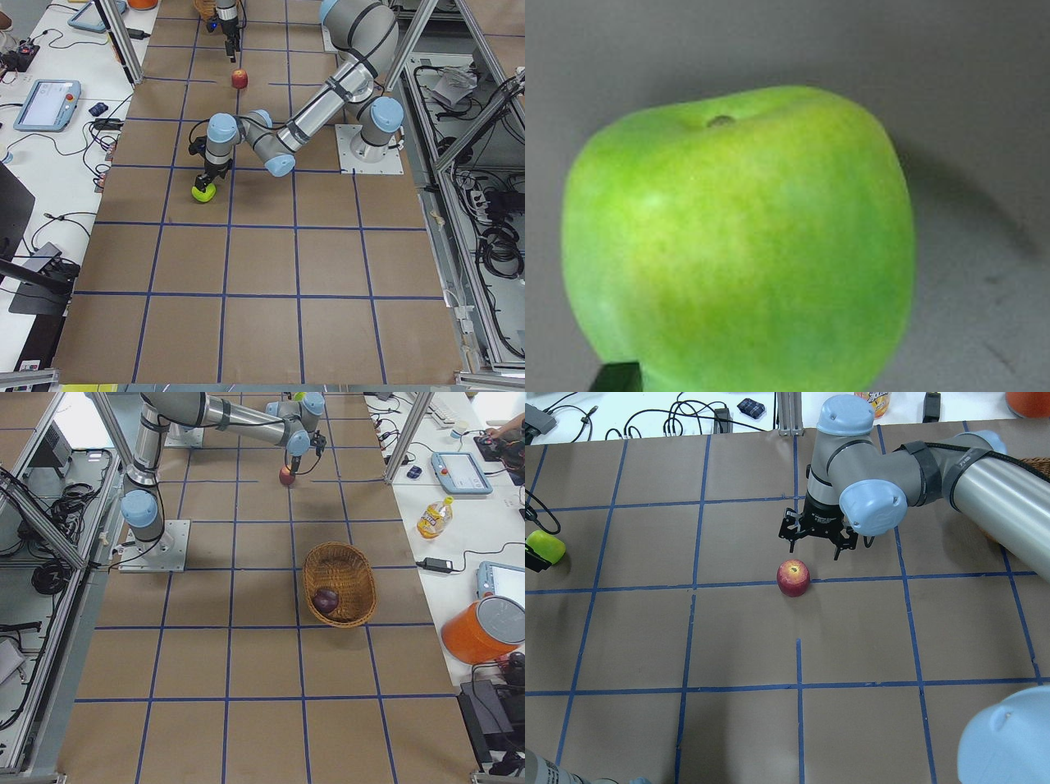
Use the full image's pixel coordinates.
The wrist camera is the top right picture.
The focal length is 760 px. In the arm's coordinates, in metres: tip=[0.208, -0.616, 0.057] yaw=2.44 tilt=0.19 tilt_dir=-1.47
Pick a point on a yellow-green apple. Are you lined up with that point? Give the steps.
Yellow-green apple: at (740, 258)
Spot straight below the gripper: (869, 375)
Error right in the picture ≈ -0.022 m
Error up in the picture ≈ 0.028 m
Picture right, in the arm's axes = (cos(yaw), sin(yaw)) = (cos(2.44), sin(2.44)) = (-0.764, 0.645)
Picture up, in the arm's axes = (-sin(yaw), cos(yaw)) = (-0.645, -0.764)
Move = error right × picture right + error up × picture up = -0.022 × (-0.764, 0.645) + 0.028 × (-0.645, -0.764) = (-0.001, -0.036) m
Goal = tip + move = (0.208, -0.616) + (-0.001, -0.036) = (0.207, -0.652) m
Distance to move = √((-0.001)² + (-0.036)²) = 0.036 m
Lined up (within 0.02 m)? 0.036 ≥ 0.02, so no
